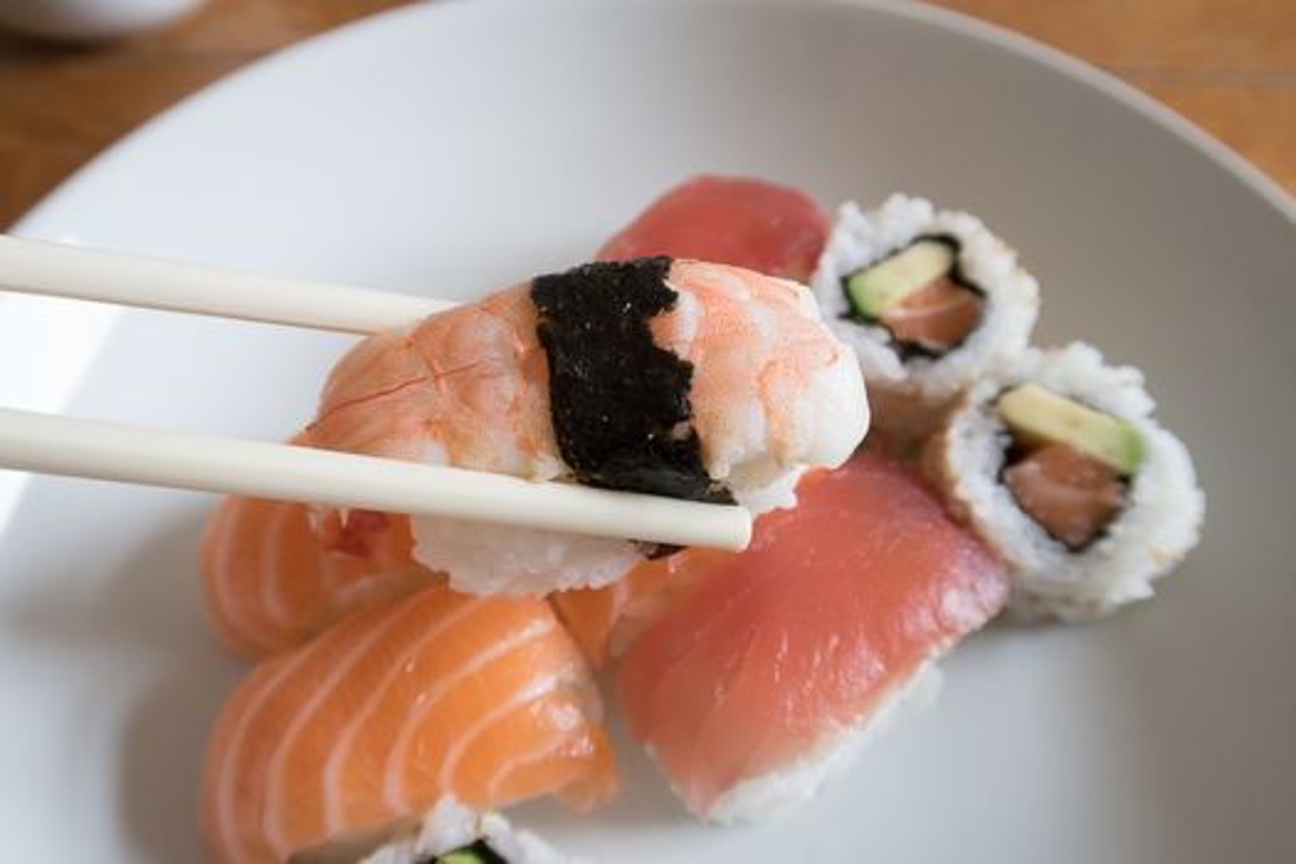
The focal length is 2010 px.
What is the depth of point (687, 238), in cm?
29.4
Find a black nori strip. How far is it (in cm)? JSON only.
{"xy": [620, 381], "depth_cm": 22.7}
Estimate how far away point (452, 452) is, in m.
0.229
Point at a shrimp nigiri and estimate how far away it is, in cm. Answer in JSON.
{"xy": [601, 403], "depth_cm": 22.7}
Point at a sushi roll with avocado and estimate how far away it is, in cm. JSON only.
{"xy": [1070, 482], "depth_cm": 28.2}
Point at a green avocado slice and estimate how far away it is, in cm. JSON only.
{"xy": [1072, 428], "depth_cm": 28.2}
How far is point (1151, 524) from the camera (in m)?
0.276
